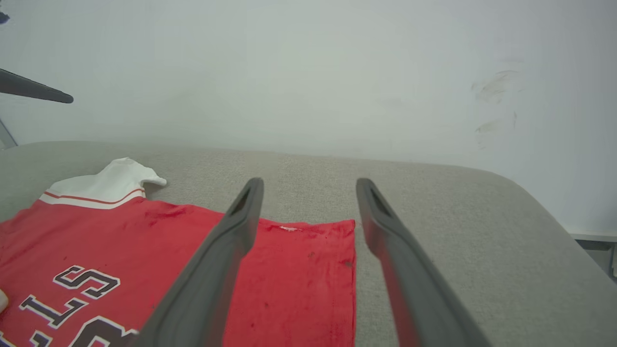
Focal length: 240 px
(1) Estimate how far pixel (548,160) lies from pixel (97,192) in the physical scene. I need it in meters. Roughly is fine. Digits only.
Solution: 0.90
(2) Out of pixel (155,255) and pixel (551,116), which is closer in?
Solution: pixel (155,255)
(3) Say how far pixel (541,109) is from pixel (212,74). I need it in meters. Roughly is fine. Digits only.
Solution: 0.73
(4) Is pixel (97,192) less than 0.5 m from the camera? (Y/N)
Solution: Y
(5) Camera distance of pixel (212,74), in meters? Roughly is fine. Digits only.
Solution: 0.55
